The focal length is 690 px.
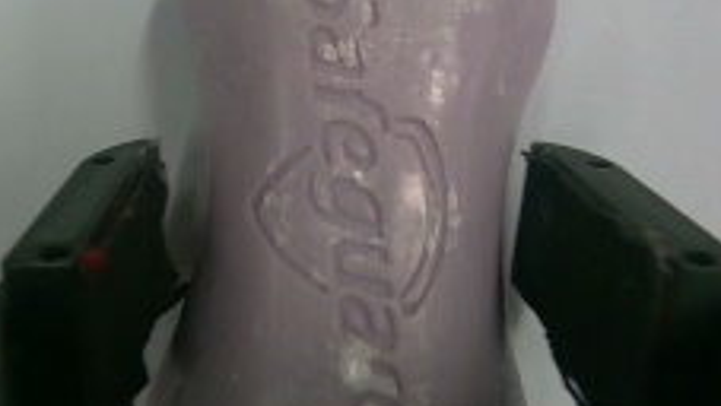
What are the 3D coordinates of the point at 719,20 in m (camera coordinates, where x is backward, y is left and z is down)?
(-0.119, -0.059, -0.030)

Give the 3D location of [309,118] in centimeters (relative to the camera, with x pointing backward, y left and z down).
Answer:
(-7.6, 0.6, -0.9)

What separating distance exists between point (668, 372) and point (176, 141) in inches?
3.00

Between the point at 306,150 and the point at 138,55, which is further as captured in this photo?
the point at 138,55

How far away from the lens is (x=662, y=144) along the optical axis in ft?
0.389

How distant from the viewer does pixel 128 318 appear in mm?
75

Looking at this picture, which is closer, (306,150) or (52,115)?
(306,150)

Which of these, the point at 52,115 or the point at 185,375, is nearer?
the point at 185,375

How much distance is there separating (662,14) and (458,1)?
0.056 metres

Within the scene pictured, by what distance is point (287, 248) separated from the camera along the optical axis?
76mm

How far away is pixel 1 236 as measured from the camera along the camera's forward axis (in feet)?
0.354

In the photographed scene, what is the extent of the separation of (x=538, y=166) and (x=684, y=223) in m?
0.020

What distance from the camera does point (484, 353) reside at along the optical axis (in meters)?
0.081

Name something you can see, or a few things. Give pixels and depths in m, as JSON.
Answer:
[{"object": "lilac soap bar", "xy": [354, 220], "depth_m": 0.076}]

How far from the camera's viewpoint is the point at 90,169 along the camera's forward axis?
82mm

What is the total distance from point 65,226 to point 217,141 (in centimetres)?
2.0

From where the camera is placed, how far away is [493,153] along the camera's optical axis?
0.269ft

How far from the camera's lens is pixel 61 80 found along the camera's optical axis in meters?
0.108
